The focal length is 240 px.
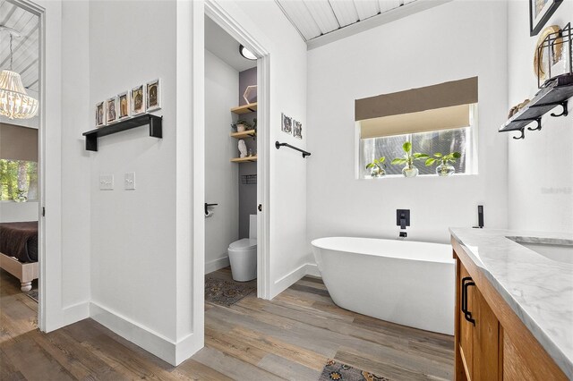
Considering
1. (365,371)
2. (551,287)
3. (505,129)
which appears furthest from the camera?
(505,129)

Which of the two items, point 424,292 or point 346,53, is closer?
point 424,292

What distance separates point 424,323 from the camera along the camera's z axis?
5.73ft

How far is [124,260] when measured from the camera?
1697 mm

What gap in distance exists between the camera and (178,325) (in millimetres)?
1415

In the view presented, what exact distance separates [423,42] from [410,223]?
1.83m

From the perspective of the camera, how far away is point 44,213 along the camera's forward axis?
5.61ft

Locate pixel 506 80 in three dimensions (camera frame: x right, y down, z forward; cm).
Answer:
(192, -97, 212)

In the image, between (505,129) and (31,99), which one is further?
(31,99)

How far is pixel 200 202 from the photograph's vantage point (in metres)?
1.55

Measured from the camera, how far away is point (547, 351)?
0.27 metres

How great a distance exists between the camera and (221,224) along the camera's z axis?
128 inches

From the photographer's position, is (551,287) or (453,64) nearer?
(551,287)

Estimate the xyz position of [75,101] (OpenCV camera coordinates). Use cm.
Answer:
(-164, -69, 188)

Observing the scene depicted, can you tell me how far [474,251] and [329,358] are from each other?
1.16m

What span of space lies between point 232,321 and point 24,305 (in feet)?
6.26

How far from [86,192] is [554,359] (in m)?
2.52

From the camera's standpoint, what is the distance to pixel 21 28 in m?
2.68

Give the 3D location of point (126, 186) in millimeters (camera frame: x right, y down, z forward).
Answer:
(-1104, -28, 1674)

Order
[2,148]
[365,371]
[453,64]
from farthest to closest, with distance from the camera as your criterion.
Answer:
[2,148] → [453,64] → [365,371]

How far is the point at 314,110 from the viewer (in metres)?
2.99

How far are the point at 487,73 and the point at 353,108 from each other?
1.21 metres

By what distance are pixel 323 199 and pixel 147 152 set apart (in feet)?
6.36
